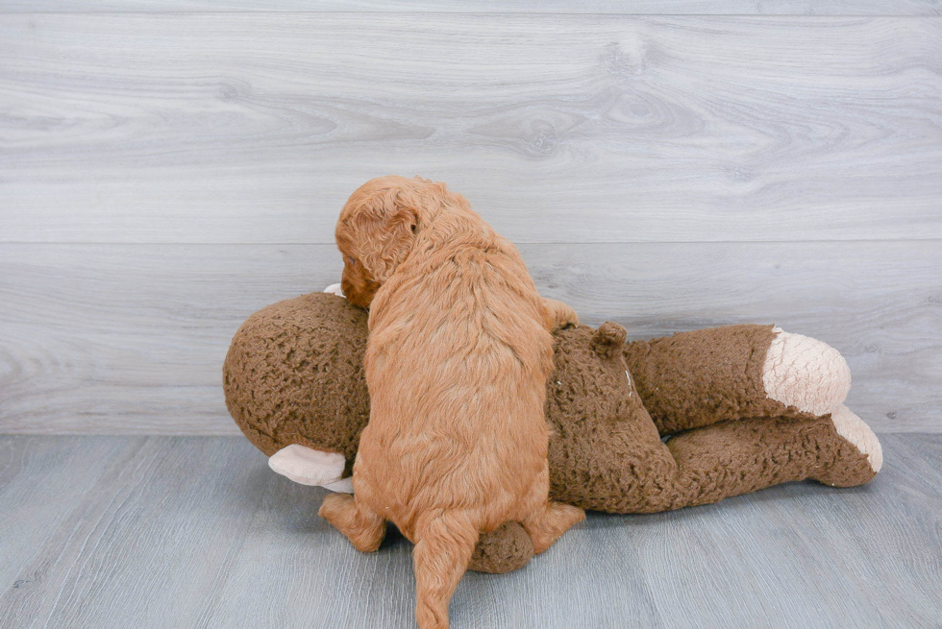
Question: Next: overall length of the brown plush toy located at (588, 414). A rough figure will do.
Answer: close to 50 centimetres

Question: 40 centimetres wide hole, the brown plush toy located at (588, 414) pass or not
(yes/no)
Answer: Yes.

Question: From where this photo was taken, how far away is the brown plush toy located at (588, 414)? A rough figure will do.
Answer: Estimated at 68 centimetres.

